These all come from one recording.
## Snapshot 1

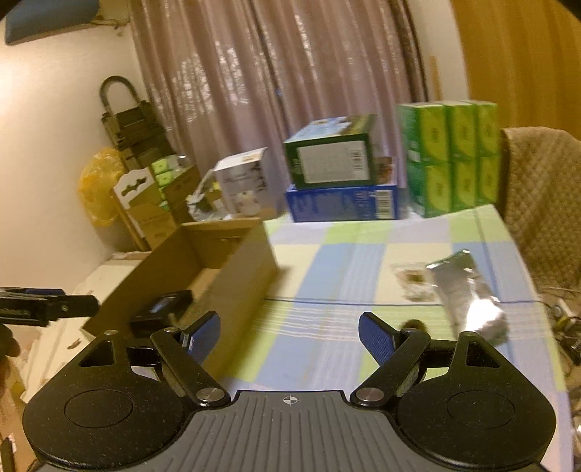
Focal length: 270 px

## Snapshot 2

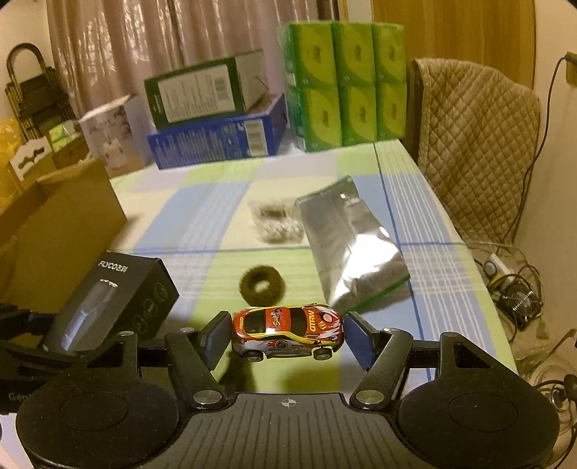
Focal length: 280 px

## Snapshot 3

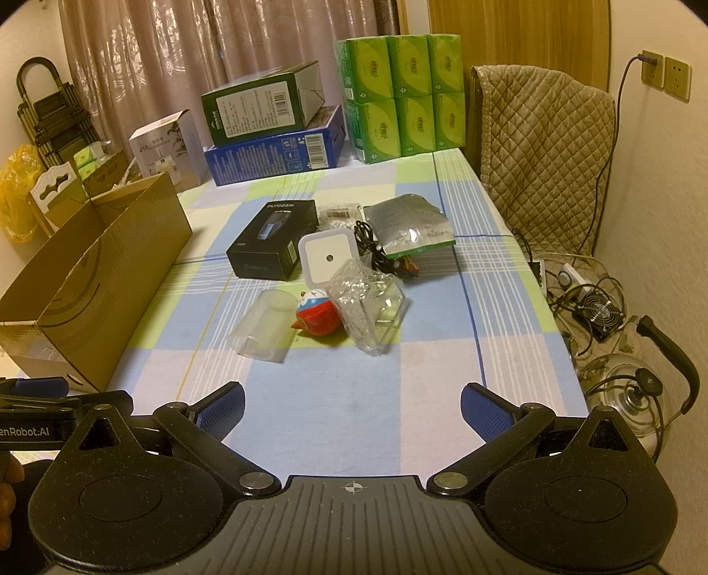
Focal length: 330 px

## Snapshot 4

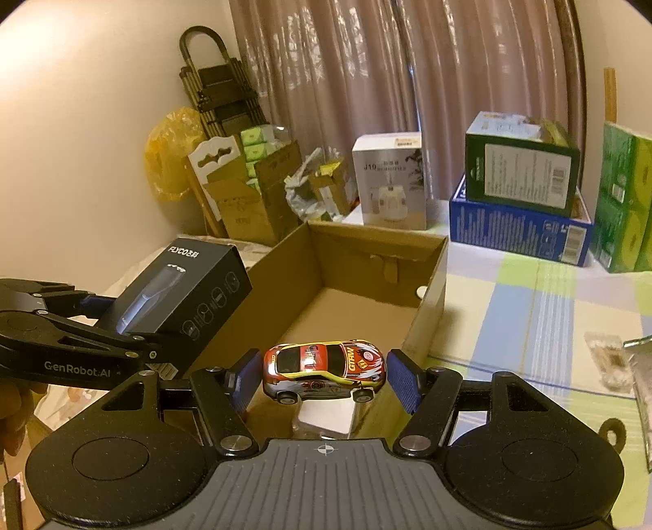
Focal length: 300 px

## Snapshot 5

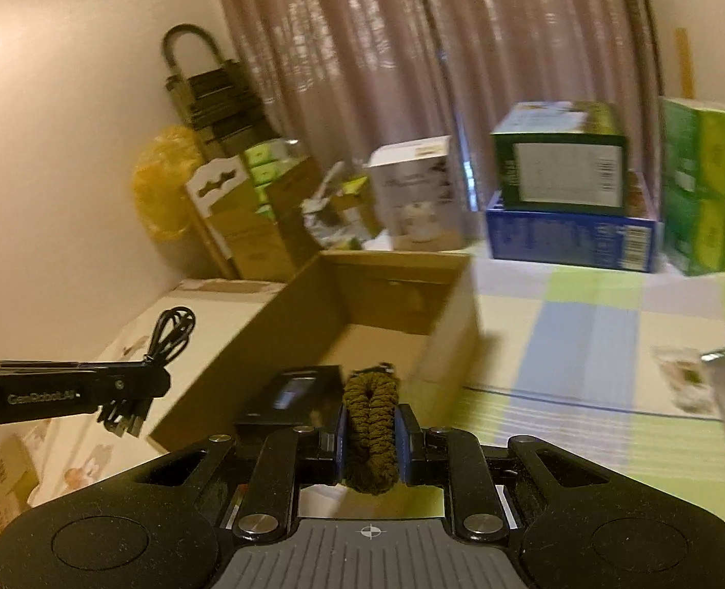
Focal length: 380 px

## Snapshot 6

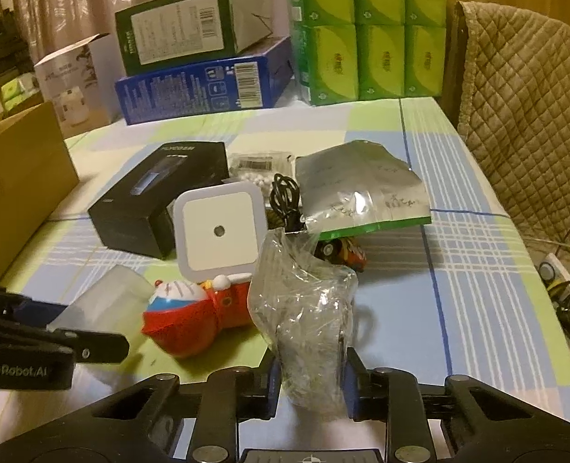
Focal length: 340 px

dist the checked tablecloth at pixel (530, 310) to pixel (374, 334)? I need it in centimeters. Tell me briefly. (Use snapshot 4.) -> Best guess: 24.5 centimetres.
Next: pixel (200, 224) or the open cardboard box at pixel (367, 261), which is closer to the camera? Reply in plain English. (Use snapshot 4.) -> The open cardboard box at pixel (367, 261), by the look of it.
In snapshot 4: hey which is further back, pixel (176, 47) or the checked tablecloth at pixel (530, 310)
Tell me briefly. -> Farther: pixel (176, 47)
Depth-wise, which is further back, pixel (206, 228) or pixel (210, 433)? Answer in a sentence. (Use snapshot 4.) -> It's pixel (206, 228).
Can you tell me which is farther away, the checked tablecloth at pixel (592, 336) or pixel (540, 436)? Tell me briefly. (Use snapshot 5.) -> Looks like the checked tablecloth at pixel (592, 336).
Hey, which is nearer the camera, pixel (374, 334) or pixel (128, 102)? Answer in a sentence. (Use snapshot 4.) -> The closer one is pixel (374, 334).
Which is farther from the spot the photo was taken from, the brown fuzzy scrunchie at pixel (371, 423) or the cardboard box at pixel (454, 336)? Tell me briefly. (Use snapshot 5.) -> The cardboard box, I'd say.
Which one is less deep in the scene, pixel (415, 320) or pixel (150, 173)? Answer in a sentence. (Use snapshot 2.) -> That would be pixel (415, 320).
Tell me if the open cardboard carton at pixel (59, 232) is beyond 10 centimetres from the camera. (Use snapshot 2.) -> Yes.
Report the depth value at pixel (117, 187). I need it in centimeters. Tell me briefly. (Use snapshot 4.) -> Estimated at 123.4 centimetres.
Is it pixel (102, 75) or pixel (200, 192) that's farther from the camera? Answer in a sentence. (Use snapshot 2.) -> Pixel (102, 75) is farther.
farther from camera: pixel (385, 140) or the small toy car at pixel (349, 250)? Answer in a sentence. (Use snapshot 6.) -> I'd go with pixel (385, 140).
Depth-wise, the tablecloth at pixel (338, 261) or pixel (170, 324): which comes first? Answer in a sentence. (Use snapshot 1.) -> Pixel (170, 324) is nearer the lens.
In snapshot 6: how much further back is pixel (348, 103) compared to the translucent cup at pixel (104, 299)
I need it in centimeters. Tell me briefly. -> By about 31.4 centimetres.
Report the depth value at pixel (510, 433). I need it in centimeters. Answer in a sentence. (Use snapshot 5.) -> I'd say 36.0 centimetres.
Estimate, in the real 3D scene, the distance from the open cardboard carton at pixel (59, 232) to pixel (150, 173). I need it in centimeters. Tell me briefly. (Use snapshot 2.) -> 33.8 centimetres or so.
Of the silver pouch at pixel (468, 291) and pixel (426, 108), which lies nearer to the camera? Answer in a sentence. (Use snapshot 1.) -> The silver pouch at pixel (468, 291) is closest.
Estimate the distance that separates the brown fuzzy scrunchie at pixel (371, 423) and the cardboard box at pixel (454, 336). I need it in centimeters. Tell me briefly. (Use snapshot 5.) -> Somewhere around 27.1 centimetres.
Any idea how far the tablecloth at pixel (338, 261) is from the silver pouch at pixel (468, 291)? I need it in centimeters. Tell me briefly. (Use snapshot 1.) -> 27.3 centimetres or so.
